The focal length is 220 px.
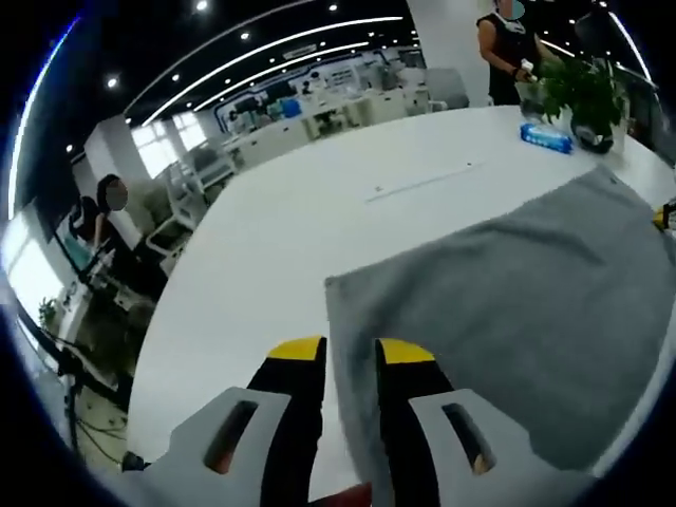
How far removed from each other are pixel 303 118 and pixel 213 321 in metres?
2.423

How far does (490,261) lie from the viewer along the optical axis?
213 mm

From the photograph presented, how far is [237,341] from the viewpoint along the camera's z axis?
0.753 ft

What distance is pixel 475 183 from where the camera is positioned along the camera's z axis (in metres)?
0.340

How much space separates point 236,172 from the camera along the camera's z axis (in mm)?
2098

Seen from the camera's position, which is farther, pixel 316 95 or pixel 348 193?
pixel 316 95

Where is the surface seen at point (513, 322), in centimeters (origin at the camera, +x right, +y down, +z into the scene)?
(15.3, 6.8, 15.5)

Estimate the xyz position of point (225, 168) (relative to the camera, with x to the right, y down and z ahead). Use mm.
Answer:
(-1286, -843, 2017)

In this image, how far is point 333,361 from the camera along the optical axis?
7.41 inches

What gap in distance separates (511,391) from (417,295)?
13.6 centimetres

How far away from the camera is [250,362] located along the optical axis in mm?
204

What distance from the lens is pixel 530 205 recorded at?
0.254m

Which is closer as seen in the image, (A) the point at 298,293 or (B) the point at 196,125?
(A) the point at 298,293

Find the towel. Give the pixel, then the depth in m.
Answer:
(507, 306), 0.169 m

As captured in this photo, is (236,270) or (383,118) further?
(383,118)

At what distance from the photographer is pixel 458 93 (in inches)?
64.11

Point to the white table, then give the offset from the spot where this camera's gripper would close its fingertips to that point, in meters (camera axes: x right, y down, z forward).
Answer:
(317,222), offset (-0.047, -0.094, 0.250)

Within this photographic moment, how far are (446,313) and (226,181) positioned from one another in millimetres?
2469

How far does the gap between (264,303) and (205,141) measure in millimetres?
2356
